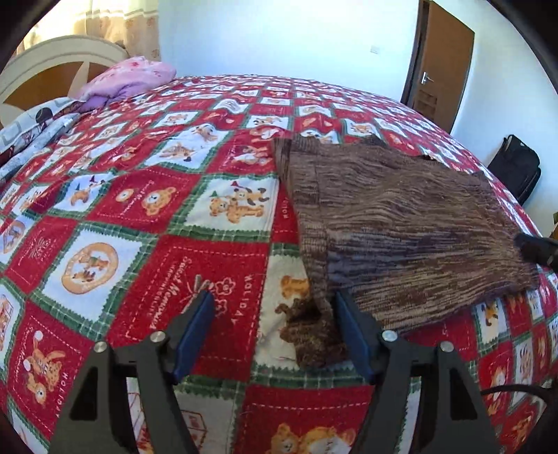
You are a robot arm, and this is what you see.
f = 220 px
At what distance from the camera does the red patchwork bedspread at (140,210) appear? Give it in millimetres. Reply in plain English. Roughly 165 millimeters.
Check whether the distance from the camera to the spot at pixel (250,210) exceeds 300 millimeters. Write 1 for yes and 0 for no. 0
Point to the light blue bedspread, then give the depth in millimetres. I'd need a view that shows the light blue bedspread, and this one doesn't.
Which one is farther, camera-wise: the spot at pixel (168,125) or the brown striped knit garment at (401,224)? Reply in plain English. The spot at pixel (168,125) is the more distant one.
